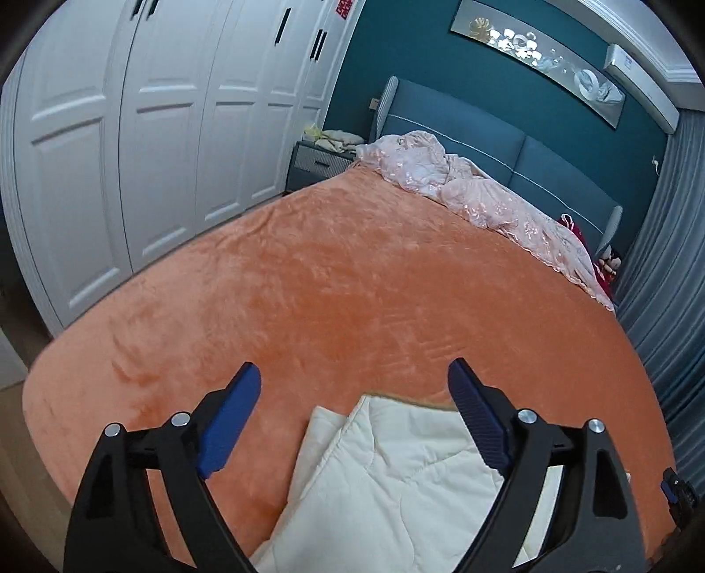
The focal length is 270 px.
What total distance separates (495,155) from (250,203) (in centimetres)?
155.1

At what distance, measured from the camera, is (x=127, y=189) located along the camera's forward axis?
0.67 metres

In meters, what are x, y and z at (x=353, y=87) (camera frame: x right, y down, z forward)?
(0.013, -1.457, 1.584)

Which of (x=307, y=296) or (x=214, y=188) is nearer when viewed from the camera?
(x=307, y=296)

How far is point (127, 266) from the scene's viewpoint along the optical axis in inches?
32.17

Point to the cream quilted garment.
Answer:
(388,485)

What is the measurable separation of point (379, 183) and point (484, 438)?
4.002 feet

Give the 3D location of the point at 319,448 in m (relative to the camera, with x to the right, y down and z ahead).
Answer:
(-0.034, 0.170, 0.251)

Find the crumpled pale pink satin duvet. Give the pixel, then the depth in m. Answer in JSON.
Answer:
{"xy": [476, 194], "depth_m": 1.208}

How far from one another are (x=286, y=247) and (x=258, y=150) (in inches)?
43.01

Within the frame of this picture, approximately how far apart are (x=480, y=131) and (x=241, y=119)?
1.39m

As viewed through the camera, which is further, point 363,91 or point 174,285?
point 363,91

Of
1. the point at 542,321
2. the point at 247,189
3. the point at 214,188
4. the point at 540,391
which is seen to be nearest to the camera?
the point at 540,391

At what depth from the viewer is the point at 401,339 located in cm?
44.1

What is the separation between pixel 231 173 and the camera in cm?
120.9

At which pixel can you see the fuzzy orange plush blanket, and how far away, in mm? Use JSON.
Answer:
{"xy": [344, 291], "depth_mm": 493}

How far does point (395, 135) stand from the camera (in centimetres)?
139.4

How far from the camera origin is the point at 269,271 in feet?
1.54

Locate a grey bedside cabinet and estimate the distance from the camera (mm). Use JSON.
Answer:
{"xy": [317, 165], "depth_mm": 1659}

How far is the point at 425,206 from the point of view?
1132 millimetres

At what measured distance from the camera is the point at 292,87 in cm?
123.6

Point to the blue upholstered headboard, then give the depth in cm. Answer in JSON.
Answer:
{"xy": [507, 154], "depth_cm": 136.7}
